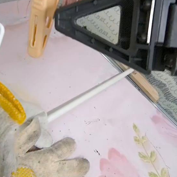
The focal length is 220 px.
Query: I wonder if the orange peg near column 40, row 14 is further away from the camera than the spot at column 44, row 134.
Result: No
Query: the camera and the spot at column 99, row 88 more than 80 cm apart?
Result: No
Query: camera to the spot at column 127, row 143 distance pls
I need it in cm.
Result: ~48.2 cm
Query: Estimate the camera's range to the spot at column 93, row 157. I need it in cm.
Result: ~42.6 cm
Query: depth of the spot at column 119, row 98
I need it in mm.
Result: ~561 mm
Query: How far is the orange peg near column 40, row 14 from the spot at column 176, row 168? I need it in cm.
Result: ~46.7 cm
